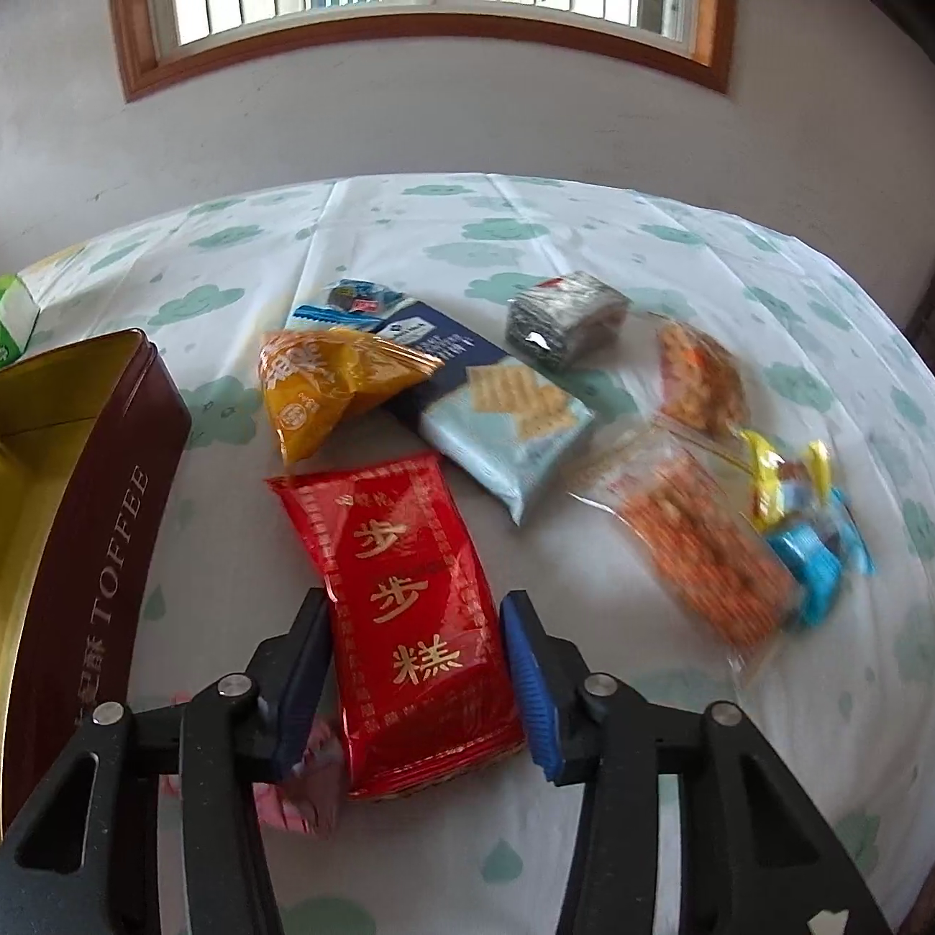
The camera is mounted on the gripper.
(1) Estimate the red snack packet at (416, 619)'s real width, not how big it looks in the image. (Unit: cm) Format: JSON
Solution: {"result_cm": 4.1}
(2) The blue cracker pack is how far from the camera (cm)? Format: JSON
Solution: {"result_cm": 16.4}
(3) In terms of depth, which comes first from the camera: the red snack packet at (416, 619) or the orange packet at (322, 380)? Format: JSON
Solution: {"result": "red snack packet"}
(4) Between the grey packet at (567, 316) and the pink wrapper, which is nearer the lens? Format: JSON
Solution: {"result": "pink wrapper"}
